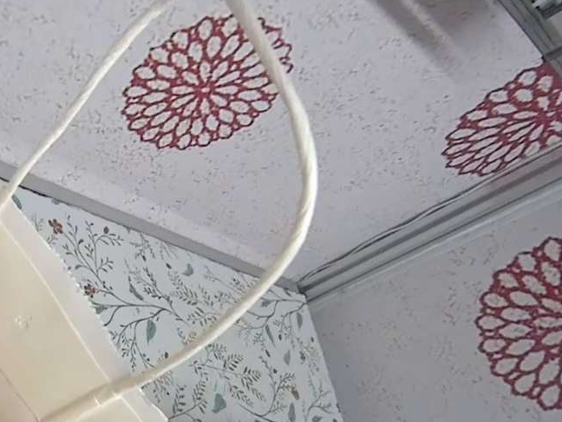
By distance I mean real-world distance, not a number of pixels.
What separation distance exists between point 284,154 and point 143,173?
170mm

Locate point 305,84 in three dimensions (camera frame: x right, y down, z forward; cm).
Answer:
(1.7, -12.0, 69.5)

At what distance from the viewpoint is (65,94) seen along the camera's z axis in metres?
0.58

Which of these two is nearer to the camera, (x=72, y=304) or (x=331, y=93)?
(x=72, y=304)

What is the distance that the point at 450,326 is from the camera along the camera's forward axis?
0.96 metres

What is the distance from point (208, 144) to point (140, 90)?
0.12 m

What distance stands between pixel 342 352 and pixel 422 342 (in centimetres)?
11.3

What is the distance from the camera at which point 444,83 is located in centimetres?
76.7

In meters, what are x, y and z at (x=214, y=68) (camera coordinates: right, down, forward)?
(-0.067, -0.133, 0.631)

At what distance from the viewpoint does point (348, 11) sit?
0.64 m

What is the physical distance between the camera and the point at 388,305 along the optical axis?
1016mm

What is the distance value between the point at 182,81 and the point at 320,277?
0.49 m

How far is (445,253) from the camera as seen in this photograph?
99.9 centimetres

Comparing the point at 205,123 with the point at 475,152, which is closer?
the point at 205,123

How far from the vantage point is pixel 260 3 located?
1.933 ft

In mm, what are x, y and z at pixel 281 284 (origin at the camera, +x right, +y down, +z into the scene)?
(-1, 105, 975)

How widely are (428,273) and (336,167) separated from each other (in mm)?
257

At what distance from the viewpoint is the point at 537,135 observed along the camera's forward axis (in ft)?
2.99

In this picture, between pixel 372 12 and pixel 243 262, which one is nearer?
pixel 372 12

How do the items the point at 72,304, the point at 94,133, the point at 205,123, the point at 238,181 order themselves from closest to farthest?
1. the point at 72,304
2. the point at 94,133
3. the point at 205,123
4. the point at 238,181

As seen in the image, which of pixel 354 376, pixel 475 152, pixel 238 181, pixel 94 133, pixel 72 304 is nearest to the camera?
pixel 72 304

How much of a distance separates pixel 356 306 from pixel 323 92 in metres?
0.42

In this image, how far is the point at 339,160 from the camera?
81.9cm
